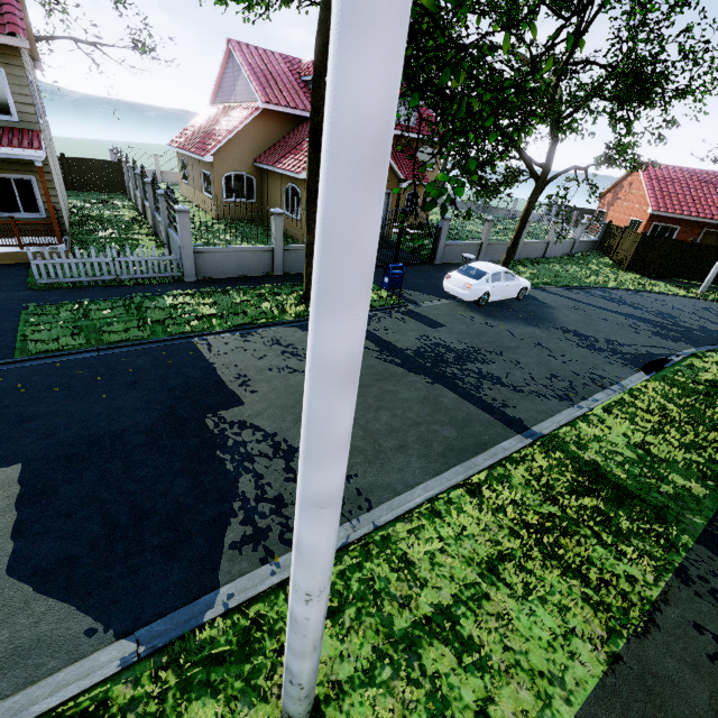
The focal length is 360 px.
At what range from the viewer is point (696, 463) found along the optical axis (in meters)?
7.52

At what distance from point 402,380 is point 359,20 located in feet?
27.3

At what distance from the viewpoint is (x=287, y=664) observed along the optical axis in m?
2.87

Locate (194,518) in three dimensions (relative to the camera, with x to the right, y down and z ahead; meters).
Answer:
(-2.36, 2.30, 5.16)

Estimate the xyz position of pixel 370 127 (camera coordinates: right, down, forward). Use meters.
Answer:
(0.04, -0.69, 1.07)

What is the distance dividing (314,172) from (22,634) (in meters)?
11.1

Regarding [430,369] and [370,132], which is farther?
[430,369]

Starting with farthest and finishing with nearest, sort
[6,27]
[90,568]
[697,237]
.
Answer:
[697,237] > [6,27] > [90,568]

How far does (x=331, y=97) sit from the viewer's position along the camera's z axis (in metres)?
1.06

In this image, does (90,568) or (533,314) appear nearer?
(90,568)

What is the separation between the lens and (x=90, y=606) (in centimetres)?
409

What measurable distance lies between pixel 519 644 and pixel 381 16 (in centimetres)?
564

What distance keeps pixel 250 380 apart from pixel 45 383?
401 cm

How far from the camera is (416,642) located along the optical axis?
13.5 feet

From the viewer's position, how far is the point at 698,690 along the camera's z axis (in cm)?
402

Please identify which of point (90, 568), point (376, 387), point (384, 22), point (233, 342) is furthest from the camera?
point (233, 342)

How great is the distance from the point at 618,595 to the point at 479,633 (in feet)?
7.06

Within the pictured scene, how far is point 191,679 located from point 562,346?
42.2 ft

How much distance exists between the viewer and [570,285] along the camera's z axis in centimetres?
1994

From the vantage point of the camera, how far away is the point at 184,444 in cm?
634

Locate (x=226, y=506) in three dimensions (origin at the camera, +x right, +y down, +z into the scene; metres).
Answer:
(-2.00, 2.22, 5.40)

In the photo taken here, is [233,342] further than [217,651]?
Yes

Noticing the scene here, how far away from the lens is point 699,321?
1700 cm
